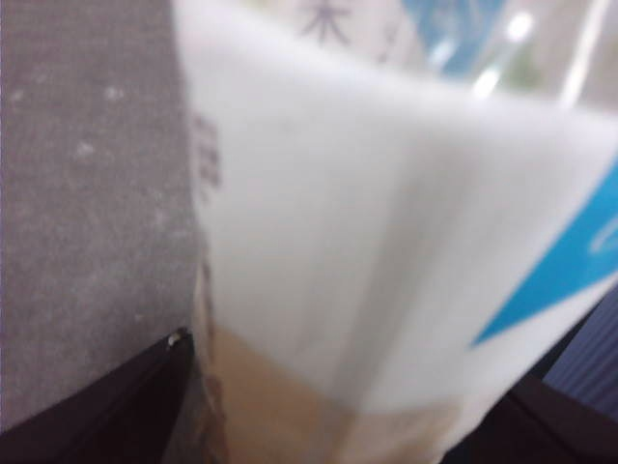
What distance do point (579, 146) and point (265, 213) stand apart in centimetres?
8.9

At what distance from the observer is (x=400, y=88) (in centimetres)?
14.2

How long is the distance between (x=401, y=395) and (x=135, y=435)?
6.0 centimetres

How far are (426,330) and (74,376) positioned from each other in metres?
0.15

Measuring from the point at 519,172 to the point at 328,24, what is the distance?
0.265 feet

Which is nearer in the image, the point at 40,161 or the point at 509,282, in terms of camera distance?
the point at 509,282

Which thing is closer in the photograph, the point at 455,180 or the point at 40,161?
the point at 455,180

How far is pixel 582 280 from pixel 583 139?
3.7cm

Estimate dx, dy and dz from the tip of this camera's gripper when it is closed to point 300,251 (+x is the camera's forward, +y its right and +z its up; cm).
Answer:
(0.2, -0.5, 2.4)

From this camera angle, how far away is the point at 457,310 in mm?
104

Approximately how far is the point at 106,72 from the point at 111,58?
2.2 cm

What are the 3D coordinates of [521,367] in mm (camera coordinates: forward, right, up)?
(94, 44, -29)

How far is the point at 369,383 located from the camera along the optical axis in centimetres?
6.6

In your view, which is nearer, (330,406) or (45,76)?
(330,406)

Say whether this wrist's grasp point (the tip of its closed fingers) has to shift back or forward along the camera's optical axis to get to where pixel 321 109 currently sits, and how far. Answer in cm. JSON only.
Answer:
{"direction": "forward", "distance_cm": 2.5}

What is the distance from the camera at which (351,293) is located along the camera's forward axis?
0.11 m

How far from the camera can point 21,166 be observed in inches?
10.04

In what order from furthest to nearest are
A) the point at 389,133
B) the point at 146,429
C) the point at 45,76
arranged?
the point at 45,76 > the point at 389,133 > the point at 146,429

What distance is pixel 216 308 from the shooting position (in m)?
0.14

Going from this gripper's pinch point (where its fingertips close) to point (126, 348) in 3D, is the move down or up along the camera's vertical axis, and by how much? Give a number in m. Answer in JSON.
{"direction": "down", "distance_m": 0.020}

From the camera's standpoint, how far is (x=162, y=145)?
287mm

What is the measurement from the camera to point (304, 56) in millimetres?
161

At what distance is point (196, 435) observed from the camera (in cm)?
16.6

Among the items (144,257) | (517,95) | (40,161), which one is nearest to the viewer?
(517,95)

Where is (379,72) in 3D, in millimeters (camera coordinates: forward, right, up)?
(151, 22, 55)

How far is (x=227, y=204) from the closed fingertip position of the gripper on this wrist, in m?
0.06

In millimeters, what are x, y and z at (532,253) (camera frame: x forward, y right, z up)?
(107, 52, -5)
